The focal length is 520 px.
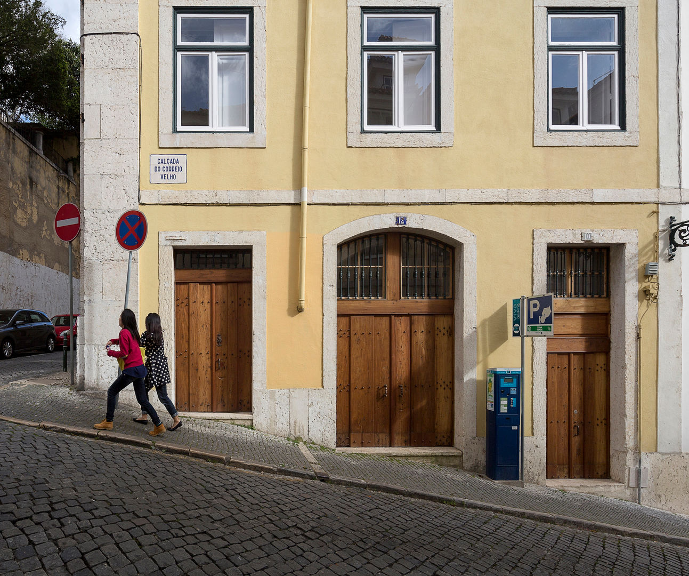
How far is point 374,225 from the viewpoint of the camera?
768 cm

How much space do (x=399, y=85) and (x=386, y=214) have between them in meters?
2.04

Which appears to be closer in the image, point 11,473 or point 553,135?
point 11,473

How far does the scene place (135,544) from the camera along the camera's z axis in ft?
12.5

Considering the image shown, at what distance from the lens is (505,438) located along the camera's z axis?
23.3 feet

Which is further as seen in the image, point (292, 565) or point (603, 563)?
point (603, 563)

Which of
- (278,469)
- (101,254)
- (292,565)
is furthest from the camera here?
(101,254)

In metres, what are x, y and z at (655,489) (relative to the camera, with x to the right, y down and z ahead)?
(4.54, 2.94, 7.62)

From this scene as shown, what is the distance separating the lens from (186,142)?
7.67 m

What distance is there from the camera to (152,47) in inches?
304

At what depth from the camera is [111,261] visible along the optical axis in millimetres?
7617

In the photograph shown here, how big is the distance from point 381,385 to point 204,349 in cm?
272

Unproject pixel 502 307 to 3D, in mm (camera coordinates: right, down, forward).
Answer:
(2336, 288, 7730)

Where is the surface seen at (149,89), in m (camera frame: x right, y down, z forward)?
(-2.88, -2.92, 7.71)

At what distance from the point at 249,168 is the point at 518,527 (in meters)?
5.77

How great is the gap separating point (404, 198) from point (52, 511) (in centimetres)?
568

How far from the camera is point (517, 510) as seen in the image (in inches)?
228

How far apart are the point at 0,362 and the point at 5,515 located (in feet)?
37.8

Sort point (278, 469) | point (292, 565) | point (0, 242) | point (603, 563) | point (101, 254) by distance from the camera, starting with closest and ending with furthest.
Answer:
point (292, 565) → point (603, 563) → point (278, 469) → point (101, 254) → point (0, 242)

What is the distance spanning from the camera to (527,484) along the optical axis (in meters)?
7.44

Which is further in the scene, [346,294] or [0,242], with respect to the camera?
[0,242]

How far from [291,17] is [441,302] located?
479 centimetres

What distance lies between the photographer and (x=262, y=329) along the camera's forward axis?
24.9ft
